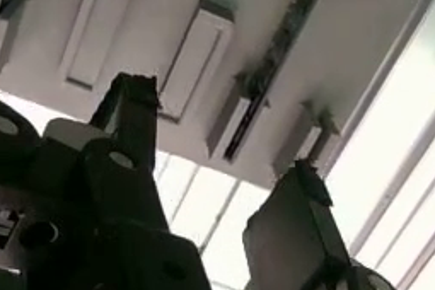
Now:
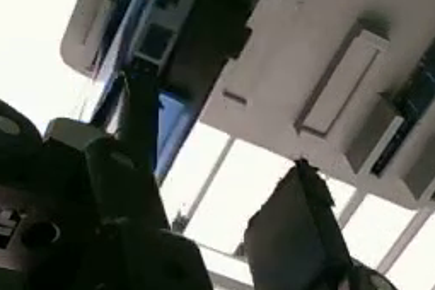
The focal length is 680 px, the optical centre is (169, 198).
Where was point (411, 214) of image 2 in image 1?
hidden
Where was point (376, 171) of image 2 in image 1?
[228, 156]
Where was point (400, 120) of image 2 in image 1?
[246, 102]
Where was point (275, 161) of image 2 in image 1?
hidden
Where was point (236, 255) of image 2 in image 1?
hidden
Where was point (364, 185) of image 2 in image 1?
[234, 172]
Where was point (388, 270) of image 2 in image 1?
hidden
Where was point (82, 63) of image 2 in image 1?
out of view
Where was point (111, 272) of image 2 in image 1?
on the gripper
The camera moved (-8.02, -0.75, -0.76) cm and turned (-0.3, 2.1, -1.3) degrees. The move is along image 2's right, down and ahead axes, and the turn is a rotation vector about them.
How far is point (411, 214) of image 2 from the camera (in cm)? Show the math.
Match in image 1: hidden, so can't triangulate
Depth ≈ 37.0 cm
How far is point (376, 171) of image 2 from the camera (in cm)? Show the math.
Match in image 1: (228, 156)
Lens distortion: small
Without the rotation = (228, 156) rotated by (0.3, -2.1, 1.3) degrees = (204, 154)
Shift in x = 204 - 376 = -172 px
Pixels from centre = 204 - 169 = 35 px
Depth = (focal length · move right - pixels from centre · move ahead) / shift = (680 · (-8.02) - 35 · (-0.76)) / (-172) = (-5453.6 - (-26.6)) / (-172) = -5427 / (-172) = 31.6 cm
